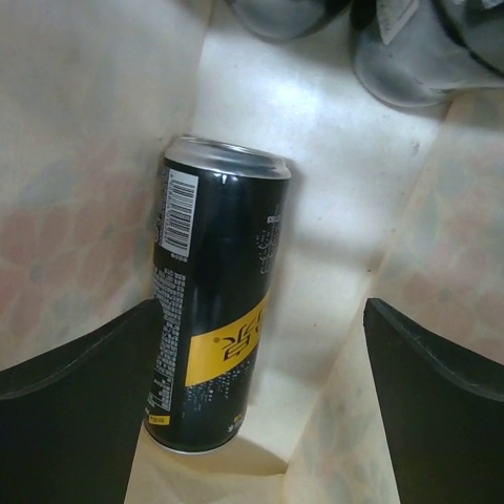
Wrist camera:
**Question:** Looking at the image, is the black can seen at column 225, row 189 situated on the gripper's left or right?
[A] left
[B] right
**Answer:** A

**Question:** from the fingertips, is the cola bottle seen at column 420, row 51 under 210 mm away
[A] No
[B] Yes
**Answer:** B

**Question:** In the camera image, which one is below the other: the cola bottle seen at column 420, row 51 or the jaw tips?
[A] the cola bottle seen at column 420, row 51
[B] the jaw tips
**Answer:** B

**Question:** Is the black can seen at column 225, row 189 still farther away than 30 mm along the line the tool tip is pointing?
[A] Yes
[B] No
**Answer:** A

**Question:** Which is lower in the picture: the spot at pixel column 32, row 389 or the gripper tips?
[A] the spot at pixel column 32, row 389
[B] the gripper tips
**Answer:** A

